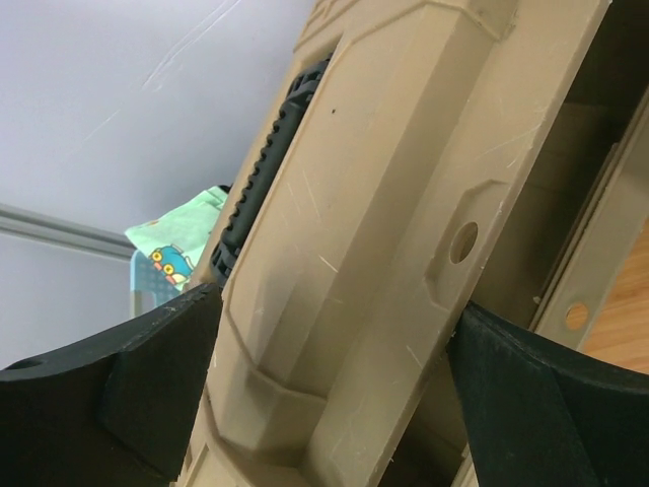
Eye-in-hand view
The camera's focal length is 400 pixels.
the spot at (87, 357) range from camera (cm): 7.8
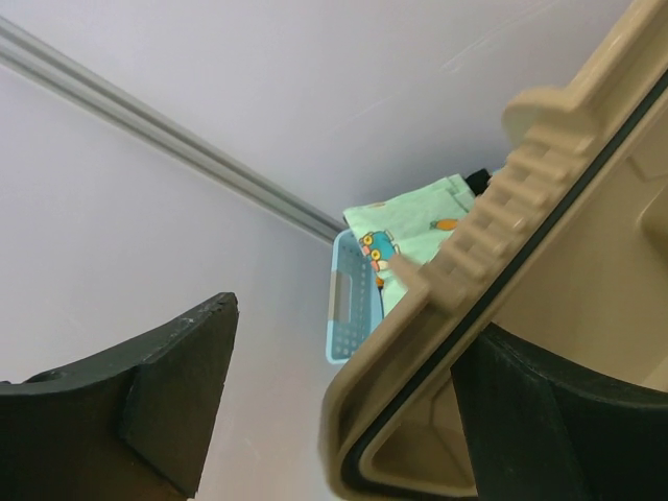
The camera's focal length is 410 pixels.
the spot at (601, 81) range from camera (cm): 8.9
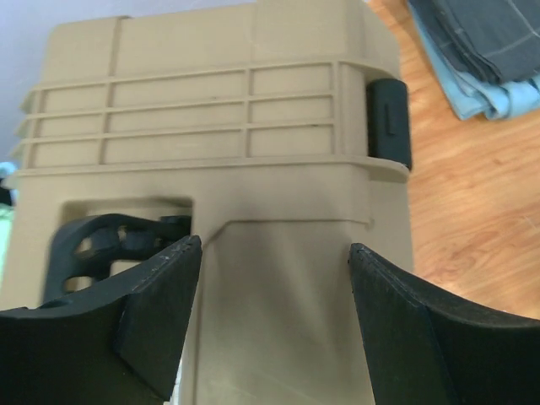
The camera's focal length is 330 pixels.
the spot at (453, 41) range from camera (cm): 34.6
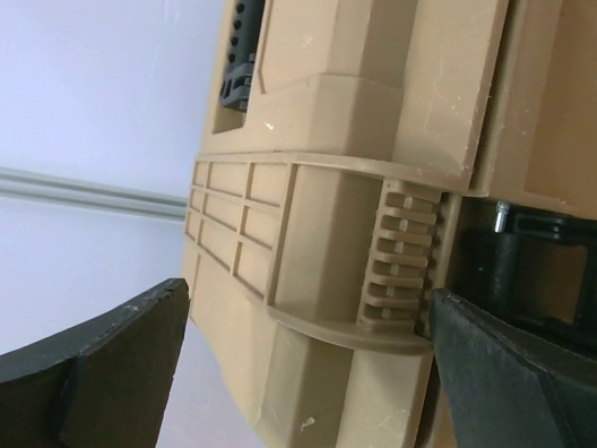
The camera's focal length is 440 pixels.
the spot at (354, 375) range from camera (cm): 16.4
